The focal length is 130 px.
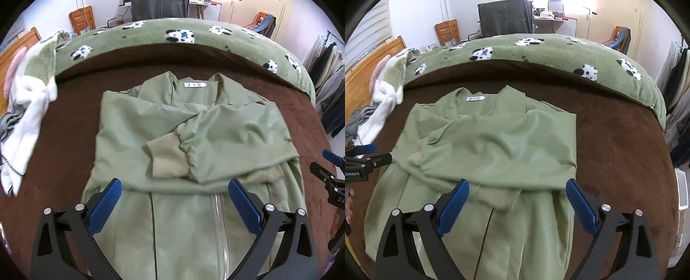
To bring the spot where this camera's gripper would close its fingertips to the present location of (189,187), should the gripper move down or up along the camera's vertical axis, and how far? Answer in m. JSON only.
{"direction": "down", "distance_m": 0.041}

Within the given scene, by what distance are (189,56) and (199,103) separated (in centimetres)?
20.3

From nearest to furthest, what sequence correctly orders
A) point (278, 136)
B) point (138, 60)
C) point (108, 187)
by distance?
point (108, 187) → point (278, 136) → point (138, 60)

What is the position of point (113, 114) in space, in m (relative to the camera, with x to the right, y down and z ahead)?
(-0.128, -0.062, 0.259)

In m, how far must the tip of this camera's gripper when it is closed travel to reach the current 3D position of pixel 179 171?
0.089

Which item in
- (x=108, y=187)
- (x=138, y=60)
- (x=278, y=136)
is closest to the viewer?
(x=108, y=187)

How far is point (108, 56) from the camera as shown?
362 mm

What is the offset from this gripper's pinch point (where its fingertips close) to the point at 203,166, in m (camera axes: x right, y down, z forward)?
(0.052, 0.006, 0.093)

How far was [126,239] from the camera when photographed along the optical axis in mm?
182

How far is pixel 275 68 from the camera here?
371 mm

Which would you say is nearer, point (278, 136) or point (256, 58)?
point (278, 136)

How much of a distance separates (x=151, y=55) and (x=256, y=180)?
0.474 metres

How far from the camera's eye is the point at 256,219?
0.195 ft

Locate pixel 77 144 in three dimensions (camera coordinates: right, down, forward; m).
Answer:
(-0.245, 0.004, 0.276)

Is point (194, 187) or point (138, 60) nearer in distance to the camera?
point (194, 187)

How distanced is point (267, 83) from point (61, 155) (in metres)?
0.776

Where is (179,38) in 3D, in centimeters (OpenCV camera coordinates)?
(2.0, -34.9, 33.6)

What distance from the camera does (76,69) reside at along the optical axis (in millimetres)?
377

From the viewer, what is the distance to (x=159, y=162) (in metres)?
0.230

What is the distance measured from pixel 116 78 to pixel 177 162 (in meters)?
0.367

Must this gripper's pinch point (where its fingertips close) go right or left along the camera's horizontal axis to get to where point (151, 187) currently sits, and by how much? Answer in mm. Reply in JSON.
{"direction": "left", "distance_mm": 37}

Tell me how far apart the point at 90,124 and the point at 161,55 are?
1.053 feet

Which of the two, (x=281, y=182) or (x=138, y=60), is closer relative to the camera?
(x=281, y=182)

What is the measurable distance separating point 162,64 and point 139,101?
0.811 ft

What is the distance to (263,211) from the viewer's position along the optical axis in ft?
0.203

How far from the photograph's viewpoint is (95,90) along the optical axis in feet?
1.194

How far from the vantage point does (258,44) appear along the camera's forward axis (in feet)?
1.184
